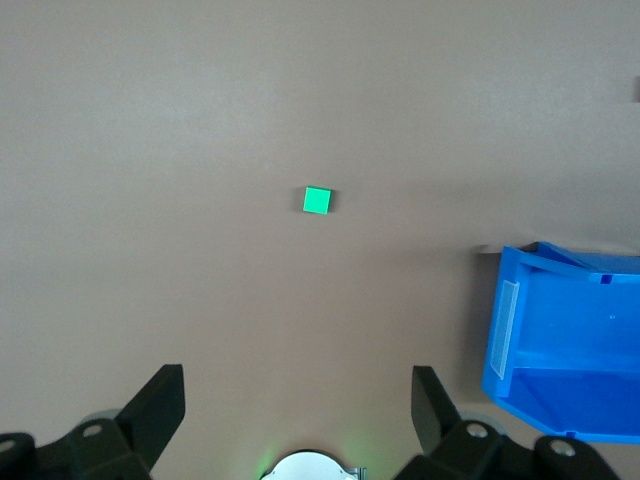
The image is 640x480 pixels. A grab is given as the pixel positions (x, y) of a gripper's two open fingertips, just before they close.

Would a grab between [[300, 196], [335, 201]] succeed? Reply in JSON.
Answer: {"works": true}

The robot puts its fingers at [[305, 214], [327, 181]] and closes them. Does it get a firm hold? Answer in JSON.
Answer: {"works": true}

